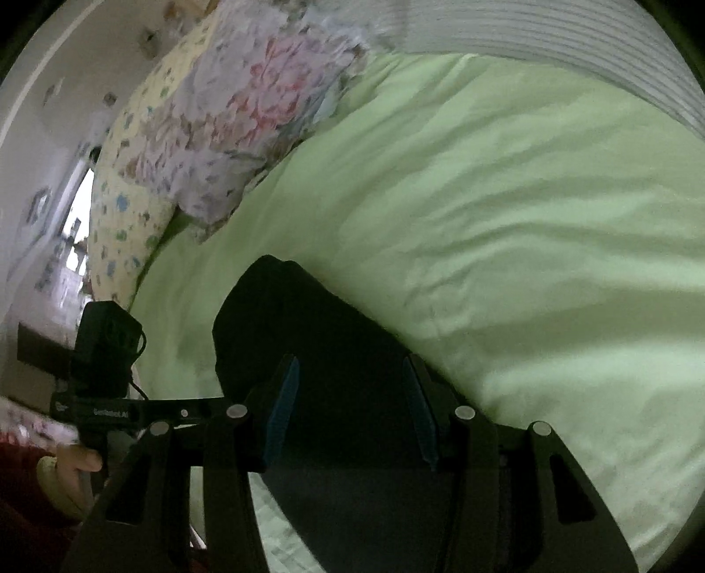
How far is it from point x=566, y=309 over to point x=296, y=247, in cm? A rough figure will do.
23
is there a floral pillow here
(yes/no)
Yes
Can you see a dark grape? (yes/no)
No
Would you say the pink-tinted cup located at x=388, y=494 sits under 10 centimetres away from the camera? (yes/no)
Pink-tinted cup not visible
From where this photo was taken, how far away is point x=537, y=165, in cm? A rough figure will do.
14
